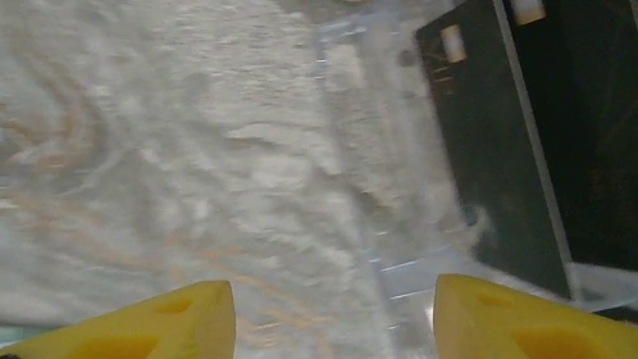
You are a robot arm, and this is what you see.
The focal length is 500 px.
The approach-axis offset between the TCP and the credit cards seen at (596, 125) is 0.045 m.
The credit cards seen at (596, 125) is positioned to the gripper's right.
